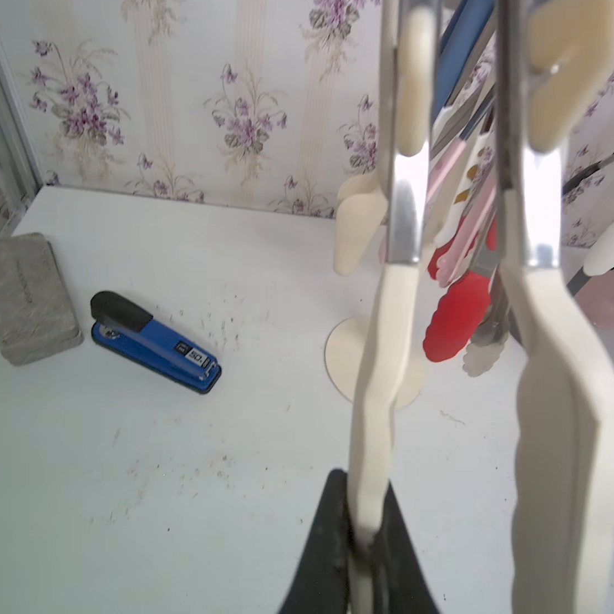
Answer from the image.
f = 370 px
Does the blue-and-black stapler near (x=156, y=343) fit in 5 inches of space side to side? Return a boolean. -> true
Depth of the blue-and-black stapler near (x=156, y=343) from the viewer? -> 15.7 inches
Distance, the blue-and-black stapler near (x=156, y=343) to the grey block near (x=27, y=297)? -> 6.1 inches
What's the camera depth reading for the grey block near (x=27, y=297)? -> 16.0 inches
